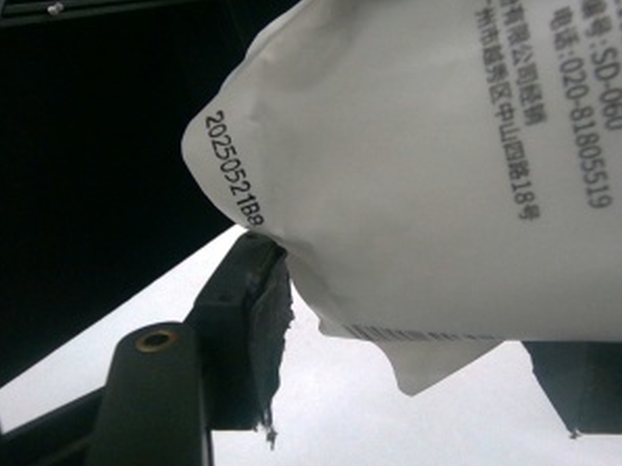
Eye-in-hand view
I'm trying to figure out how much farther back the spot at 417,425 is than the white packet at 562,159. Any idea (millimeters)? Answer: Close to 141mm.
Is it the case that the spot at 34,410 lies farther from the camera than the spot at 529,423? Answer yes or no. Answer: yes
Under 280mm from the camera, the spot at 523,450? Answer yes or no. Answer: yes
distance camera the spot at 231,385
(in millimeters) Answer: I'd say 78mm.
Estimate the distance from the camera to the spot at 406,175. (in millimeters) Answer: About 63mm from the camera.
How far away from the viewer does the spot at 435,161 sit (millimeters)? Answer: Maybe 60mm.
